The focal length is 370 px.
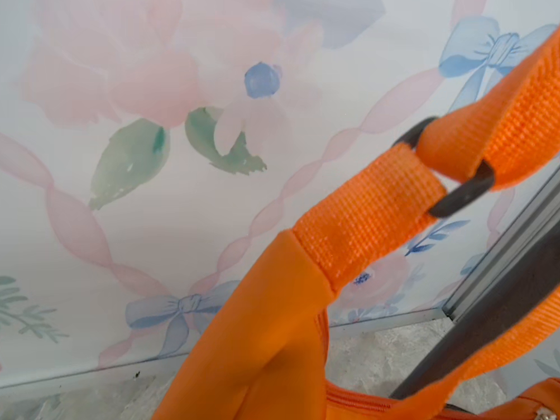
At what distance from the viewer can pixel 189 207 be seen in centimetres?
35.2

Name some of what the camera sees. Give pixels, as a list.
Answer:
- black plastic buckle (455, 181)

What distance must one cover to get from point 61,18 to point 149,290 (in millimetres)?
248

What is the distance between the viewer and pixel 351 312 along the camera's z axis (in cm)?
58.0

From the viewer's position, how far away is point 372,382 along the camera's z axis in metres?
0.500

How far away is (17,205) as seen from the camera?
0.953 feet

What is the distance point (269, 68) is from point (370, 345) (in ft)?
1.339

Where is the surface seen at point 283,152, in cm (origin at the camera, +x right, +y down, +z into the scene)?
(0.4, -4.8, 35.5)

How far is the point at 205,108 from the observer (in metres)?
0.302

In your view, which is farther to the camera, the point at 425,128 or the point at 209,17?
the point at 209,17

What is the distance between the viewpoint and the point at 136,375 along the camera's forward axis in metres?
0.432

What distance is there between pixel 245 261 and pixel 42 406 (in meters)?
0.256

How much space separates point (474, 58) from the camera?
368mm

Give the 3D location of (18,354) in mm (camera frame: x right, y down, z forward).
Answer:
(-272, 142, 378)

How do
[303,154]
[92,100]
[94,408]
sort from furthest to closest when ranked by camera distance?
[94,408], [303,154], [92,100]

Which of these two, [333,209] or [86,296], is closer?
[333,209]

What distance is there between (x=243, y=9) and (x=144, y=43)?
71mm

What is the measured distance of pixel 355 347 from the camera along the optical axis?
536mm
